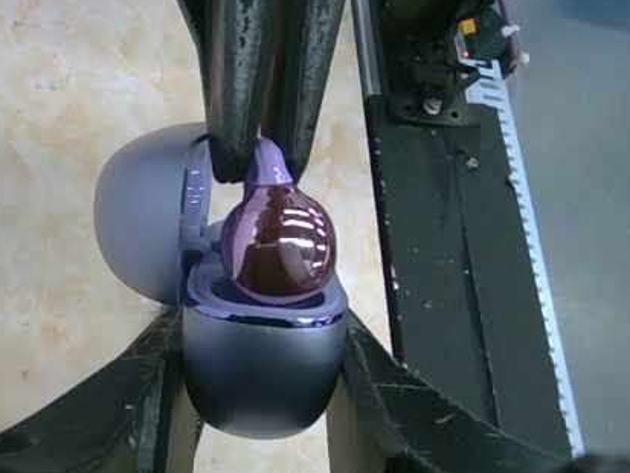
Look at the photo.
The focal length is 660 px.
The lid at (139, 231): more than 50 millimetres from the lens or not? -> yes
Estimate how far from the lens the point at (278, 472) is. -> 37.1 centimetres
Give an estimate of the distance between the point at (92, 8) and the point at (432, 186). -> 27.0 centimetres
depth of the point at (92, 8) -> 43.9 centimetres
